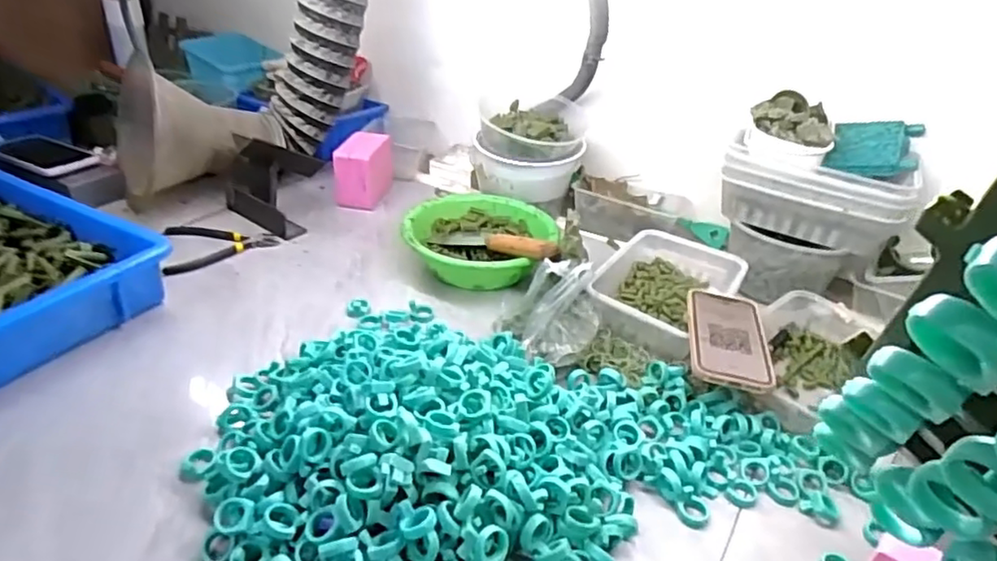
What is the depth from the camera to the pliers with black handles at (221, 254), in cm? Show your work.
Opposite edges: (162, 267), (279, 243)
Physical size across the view ≈ 16.1 cm
Size in the image = sqrt((279 - 162)^2 + (267 - 243)^2) = 119 px
Focal length ≈ 650 px
Depth = focal length * physical size / size in the image = 650 * 16.1 / 119 = 87.9 cm
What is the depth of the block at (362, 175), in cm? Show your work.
Opposite edges: (362, 131), (362, 210)
Physical size across the view ≈ 12.4 cm
Size in the image = 210 - 131 = 79 px
Depth = focal length * physical size / size in the image = 650 * 12.4 / 79 = 102.0 cm
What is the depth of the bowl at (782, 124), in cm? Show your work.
Opposite edges: (750, 116), (834, 137)
Physical size across the view ≈ 10.8 cm
Size in the image = sqrt((834 - 750)^2 + (137 - 116)^2) = 87 px
Depth = focal length * physical size / size in the image = 650 * 10.8 / 87 = 80.7 cm
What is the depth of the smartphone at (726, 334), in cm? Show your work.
Opposite edges: (731, 296), (731, 386)
Physical size across the view ≈ 9.4 cm
Size in the image = 386 - 296 = 90 px
Depth = focal length * physical size / size in the image = 650 * 9.4 / 90 = 67.9 cm
